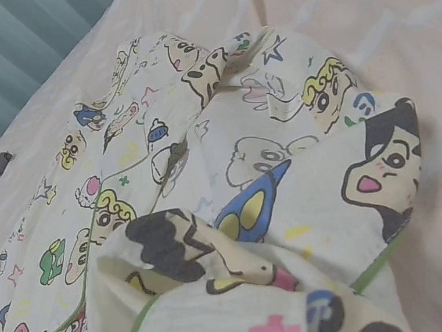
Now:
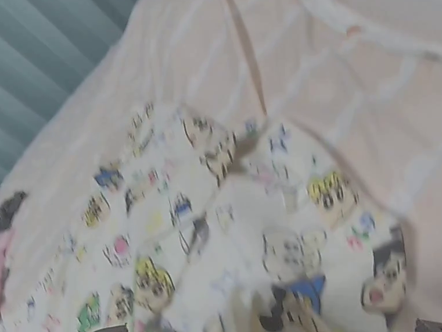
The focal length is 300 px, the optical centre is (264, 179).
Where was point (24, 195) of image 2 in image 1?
[10, 156]
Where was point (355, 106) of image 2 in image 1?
[384, 28]
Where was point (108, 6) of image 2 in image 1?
out of view
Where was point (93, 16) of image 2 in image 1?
out of view
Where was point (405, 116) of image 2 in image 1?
out of view
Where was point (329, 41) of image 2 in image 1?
out of view
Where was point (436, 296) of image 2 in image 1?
out of view
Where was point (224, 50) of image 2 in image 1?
out of view
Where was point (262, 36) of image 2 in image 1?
out of view
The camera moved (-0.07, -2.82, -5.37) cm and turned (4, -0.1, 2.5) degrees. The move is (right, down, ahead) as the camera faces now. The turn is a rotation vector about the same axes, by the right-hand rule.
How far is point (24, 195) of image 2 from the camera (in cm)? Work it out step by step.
Same point in image 1: (10, 156)
Lens distortion: too large to triangulate
Depth by eye ~ 72.1 cm
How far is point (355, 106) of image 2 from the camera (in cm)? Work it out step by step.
Same point in image 1: (384, 28)
Lens distortion: too large to triangulate
Depth by eye ~ 22.9 cm
